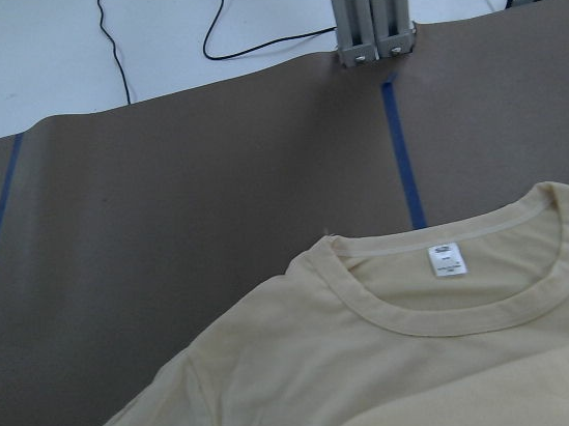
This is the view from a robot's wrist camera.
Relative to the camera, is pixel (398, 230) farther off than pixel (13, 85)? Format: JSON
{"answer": false}

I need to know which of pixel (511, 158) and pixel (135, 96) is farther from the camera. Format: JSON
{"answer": "pixel (135, 96)"}

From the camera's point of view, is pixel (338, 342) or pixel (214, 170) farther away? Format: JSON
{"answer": "pixel (214, 170)"}

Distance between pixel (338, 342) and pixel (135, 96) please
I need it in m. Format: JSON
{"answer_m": 0.495}

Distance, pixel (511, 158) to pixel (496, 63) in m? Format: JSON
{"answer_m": 0.098}

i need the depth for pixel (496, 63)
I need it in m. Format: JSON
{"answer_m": 0.412}

